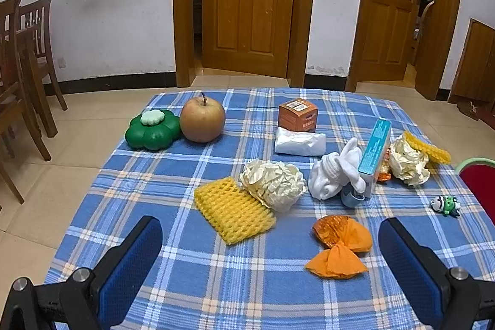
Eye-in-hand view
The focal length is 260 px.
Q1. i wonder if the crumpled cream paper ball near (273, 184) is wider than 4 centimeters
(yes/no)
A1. yes

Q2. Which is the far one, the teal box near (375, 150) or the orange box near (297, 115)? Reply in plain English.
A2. Between the teal box near (375, 150) and the orange box near (297, 115), the more distant from the lens is the orange box.

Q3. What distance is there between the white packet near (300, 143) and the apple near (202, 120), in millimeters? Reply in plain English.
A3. The apple near (202, 120) lies at a distance from the white packet near (300, 143) of about 138 millimeters.

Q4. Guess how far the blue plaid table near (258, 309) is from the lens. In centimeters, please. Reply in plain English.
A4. In this image, the depth of the blue plaid table near (258, 309) is roughly 18.5 centimeters.

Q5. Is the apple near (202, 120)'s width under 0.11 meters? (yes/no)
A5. yes

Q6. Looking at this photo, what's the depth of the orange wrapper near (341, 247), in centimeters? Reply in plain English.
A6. The depth of the orange wrapper near (341, 247) is 22.5 centimeters.

